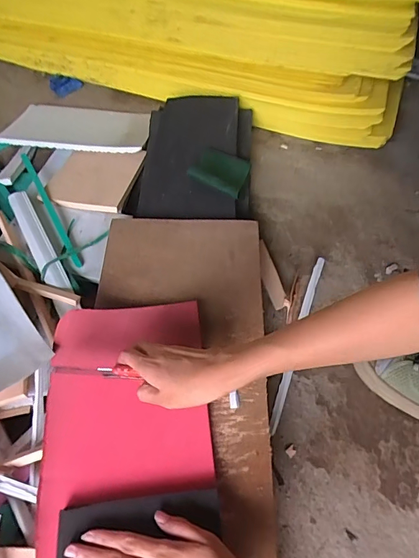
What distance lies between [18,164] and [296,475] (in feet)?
2.217

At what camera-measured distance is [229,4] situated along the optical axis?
0.724 metres

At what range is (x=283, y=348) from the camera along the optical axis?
0.370 meters

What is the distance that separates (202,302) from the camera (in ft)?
1.834

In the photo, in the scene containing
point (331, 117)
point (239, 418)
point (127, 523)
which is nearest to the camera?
point (127, 523)

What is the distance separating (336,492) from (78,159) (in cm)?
67.0

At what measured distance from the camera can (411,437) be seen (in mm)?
540

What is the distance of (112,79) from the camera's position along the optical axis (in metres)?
0.916

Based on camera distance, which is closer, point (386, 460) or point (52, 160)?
point (386, 460)

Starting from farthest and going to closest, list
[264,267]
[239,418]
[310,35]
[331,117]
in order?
[331,117], [310,35], [264,267], [239,418]

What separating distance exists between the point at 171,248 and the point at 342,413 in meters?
0.328

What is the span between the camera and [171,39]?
804mm

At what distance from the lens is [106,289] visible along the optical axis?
55.8cm

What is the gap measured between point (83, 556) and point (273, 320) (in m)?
0.380

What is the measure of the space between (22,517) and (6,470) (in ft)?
0.165

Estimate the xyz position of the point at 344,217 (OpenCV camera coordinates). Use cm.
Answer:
(24.1, -11.1, 74.0)

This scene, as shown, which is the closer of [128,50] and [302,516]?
[302,516]

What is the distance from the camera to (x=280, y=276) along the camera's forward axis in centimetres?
64.3

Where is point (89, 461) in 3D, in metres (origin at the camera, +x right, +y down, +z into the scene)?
(-0.124, 0.189, 0.426)

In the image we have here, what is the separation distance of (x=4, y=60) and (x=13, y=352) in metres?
0.840

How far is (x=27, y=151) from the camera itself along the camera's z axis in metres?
0.796

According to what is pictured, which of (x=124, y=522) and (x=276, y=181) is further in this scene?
(x=276, y=181)

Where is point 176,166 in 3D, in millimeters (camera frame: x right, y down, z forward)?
(-55, -190, 700)
